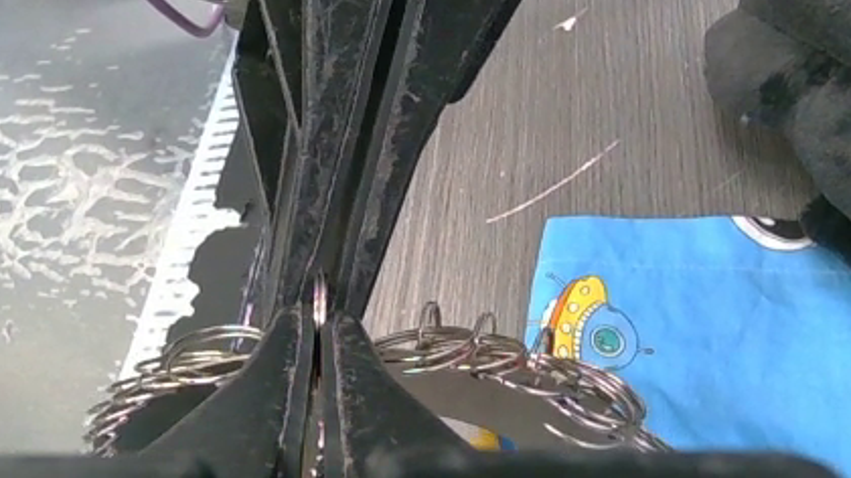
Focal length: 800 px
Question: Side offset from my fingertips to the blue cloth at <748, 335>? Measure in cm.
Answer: 17.7 cm to the right

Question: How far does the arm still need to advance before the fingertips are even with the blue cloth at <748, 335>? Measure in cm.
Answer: about 9.6 cm

